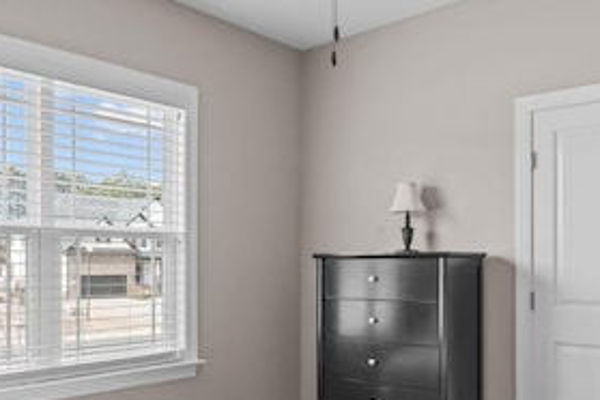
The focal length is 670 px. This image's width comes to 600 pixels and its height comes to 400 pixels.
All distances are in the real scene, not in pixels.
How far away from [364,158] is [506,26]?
1160 mm

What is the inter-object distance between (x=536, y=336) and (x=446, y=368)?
0.56m

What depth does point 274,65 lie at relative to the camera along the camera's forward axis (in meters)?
4.68

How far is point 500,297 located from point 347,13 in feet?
6.26

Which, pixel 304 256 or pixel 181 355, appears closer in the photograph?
pixel 181 355

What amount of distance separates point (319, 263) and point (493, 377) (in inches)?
47.3

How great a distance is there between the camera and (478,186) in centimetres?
390

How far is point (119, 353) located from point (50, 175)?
1.02 m

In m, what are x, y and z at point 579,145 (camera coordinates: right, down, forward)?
(1.44, -0.27, 3.53)

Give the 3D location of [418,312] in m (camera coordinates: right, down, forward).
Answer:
(0.63, 0.61, 3.57)

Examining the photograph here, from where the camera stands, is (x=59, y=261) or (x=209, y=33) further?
(x=209, y=33)

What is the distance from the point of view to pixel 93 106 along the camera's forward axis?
3.61 metres

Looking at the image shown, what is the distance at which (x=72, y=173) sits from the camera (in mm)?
3494

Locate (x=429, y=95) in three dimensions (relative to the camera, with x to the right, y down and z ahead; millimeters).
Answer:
(779, -614, 4164)

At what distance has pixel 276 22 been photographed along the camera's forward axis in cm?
434

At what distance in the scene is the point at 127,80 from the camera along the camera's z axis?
3737 millimetres

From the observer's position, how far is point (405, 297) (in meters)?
3.62

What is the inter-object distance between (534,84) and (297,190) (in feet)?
5.71

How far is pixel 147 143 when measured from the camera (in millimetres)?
3872

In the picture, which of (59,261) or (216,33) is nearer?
(59,261)

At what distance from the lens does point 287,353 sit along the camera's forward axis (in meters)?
4.59
